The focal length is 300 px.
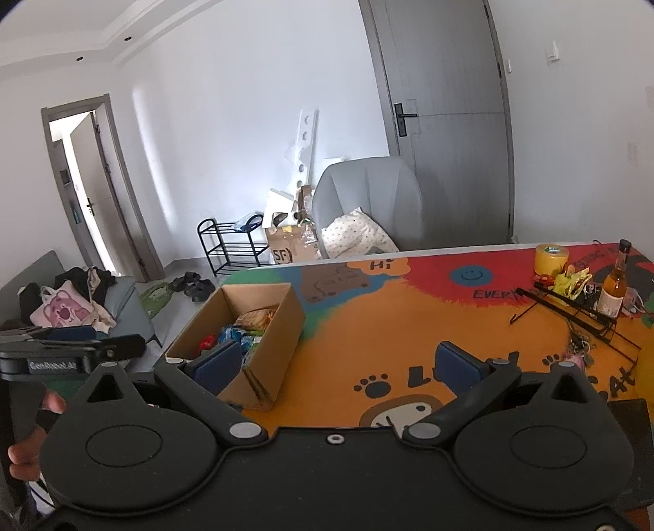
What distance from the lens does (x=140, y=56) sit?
1920 millimetres

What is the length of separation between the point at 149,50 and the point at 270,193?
2002 millimetres

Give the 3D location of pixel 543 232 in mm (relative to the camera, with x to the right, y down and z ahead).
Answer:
(1176, -208, 1434)

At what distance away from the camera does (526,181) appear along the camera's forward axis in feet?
5.276

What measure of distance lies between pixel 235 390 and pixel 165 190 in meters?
2.873

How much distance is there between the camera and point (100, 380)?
64 millimetres

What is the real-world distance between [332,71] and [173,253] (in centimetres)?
242.5

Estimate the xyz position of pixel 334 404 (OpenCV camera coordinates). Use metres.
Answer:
(-0.002, 0.194, 0.407)

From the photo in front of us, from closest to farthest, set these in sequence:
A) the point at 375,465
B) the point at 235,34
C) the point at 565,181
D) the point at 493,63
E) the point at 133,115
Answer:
the point at 375,465
the point at 565,181
the point at 493,63
the point at 235,34
the point at 133,115

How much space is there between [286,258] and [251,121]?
111.4cm

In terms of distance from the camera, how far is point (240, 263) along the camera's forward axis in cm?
272.0

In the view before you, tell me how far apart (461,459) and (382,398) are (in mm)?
388

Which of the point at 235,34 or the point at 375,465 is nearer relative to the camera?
the point at 375,465

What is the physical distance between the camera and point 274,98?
198.4cm

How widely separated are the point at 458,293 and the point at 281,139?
1974 mm

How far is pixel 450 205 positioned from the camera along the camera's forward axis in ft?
6.911

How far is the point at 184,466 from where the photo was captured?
0.136 ft

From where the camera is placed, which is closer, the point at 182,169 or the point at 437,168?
the point at 437,168

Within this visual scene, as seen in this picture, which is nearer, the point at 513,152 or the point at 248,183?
the point at 513,152

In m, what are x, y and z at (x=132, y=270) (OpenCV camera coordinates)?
(-2.296, 0.011, 2.890)

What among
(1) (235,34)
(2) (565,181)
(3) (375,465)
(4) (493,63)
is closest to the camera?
(3) (375,465)

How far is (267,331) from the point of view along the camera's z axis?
0.428 metres

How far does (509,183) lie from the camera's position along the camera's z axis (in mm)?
1890
